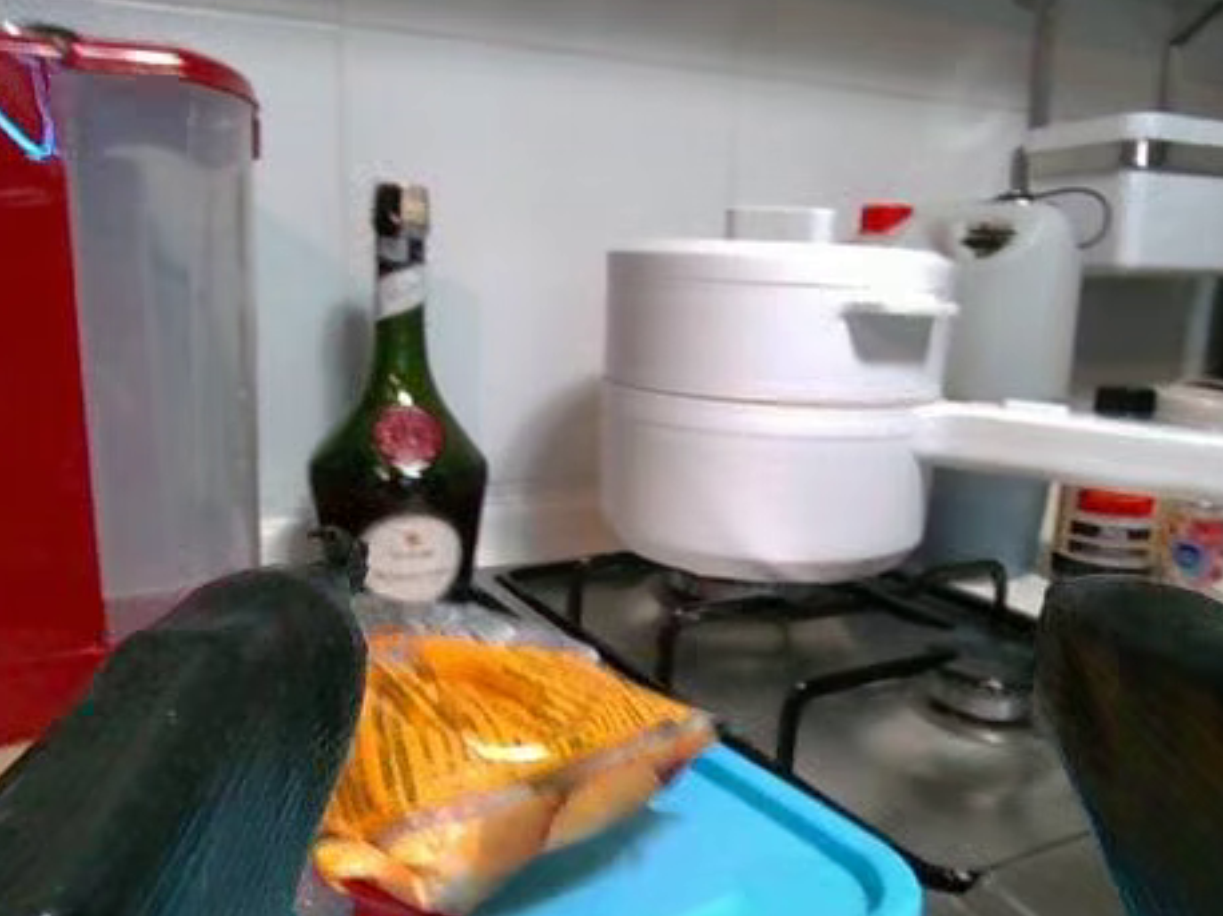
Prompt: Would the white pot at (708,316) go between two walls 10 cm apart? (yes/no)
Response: yes

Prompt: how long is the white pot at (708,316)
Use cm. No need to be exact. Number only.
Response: 17

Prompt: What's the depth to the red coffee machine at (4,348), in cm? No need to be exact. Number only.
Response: 39

